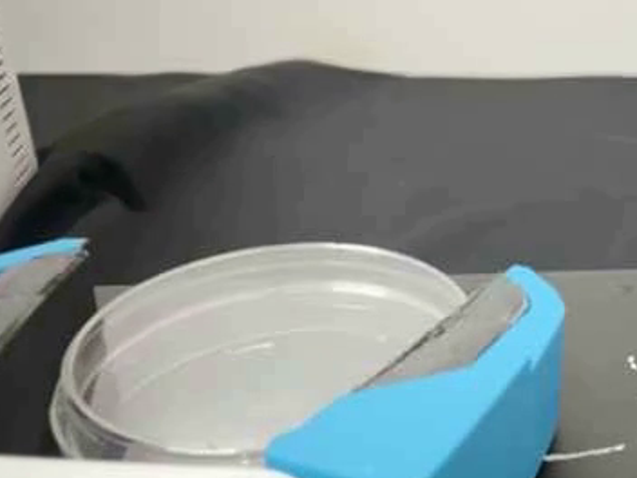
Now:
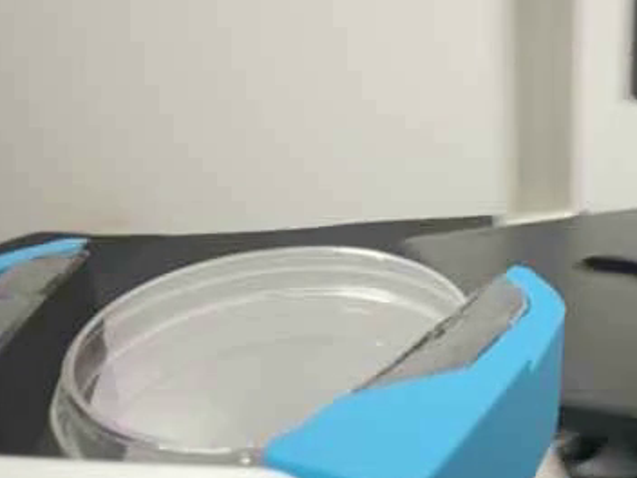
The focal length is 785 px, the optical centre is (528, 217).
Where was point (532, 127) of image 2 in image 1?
out of view
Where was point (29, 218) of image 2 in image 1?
[278, 42]
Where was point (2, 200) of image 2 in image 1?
[255, 22]
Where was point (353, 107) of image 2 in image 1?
out of view
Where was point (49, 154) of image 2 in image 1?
out of view
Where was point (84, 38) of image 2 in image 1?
out of view
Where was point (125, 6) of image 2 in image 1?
out of view
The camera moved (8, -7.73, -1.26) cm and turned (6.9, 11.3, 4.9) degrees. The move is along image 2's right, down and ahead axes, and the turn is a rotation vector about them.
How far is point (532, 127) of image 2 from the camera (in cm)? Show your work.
Match in image 1: out of view, so can't triangulate
Depth ≈ 43.4 cm
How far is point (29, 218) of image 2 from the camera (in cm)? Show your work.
Match in image 1: (278, 42)
Lens distortion: too large to triangulate
Depth ≈ 106.0 cm
